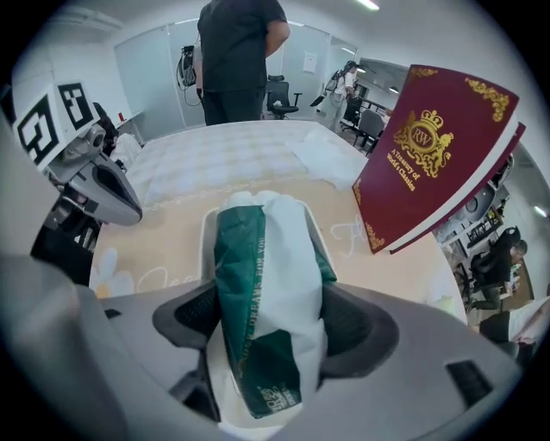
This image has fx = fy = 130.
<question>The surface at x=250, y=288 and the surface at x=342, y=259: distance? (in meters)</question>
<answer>Approximately 0.166 meters</answer>
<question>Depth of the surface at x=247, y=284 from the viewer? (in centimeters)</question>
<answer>Approximately 6.9 centimeters</answer>
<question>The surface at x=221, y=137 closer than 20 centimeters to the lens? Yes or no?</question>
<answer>No</answer>
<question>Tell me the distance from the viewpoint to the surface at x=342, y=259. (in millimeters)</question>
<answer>Approximately 183 millimeters</answer>
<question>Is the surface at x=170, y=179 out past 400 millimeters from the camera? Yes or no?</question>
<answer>No</answer>
